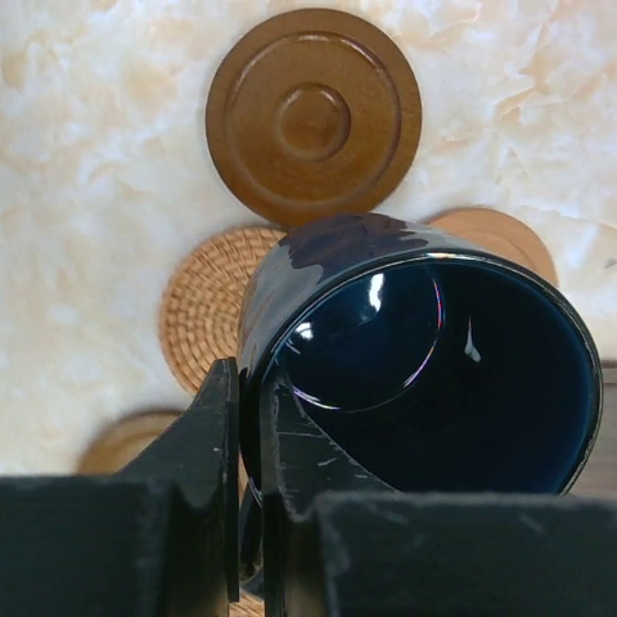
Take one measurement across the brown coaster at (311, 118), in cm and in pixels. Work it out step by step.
Real span ≈ 10.9 cm
Edge pixels: (208, 135), (418, 92)
Span in pixels = √((418 − 208)² + (135 − 92)²) = 214 px
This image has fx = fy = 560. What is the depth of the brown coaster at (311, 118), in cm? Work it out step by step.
Distance from the camera = focal length × real span / span in pixels = 560 × 10.9 / 214 = 28.5 cm
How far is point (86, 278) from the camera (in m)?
0.309
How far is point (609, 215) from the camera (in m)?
0.288
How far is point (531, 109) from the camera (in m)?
0.284
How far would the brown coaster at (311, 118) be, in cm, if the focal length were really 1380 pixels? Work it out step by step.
Distance from the camera = focal length × real span / span in pixels = 1380 × 10.9 / 214 = 70.3 cm
